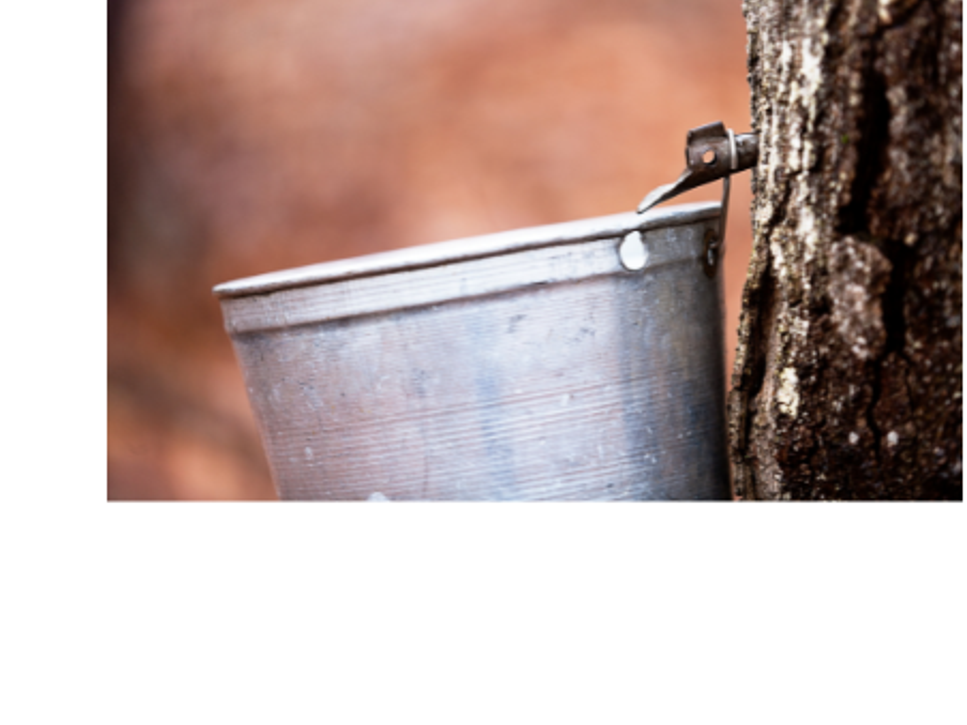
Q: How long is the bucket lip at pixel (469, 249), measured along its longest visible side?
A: 26.0 centimeters
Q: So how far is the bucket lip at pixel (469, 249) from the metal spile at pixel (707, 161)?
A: 15.1 centimeters
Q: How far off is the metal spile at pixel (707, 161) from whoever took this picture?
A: 76.8 centimeters
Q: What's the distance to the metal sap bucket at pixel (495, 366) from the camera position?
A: 71.2 centimeters
